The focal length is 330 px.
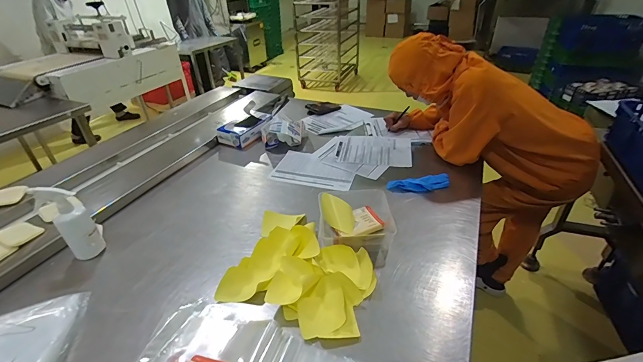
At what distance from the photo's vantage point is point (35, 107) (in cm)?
193.4

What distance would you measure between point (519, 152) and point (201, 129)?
128.4 cm

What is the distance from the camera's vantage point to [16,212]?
3.276 ft

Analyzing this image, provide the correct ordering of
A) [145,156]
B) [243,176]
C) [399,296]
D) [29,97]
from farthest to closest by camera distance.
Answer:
[29,97] → [145,156] → [243,176] → [399,296]

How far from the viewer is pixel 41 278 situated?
32.38 inches

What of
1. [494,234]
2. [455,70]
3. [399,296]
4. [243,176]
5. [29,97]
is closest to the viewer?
[399,296]

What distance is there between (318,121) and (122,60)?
1.665 metres

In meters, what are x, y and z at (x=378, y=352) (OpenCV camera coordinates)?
(0.108, 0.328, 0.623)

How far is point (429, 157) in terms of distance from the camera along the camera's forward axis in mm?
1204

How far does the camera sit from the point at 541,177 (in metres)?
1.090

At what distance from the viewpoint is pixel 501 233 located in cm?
145.5

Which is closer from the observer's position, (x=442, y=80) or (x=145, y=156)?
(x=442, y=80)

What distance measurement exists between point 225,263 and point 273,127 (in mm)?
633

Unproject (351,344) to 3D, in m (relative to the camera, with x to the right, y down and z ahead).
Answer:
(0.059, 0.320, 0.638)

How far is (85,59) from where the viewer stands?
224.2cm

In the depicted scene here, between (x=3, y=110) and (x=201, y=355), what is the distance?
6.919 ft

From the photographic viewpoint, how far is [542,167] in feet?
3.489

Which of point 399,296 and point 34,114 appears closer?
point 399,296

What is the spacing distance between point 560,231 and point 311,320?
4.761 feet

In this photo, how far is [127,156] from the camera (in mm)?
1286

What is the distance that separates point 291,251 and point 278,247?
3.6 centimetres

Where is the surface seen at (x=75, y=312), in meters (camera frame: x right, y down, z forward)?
(-0.530, 0.282, 0.701)
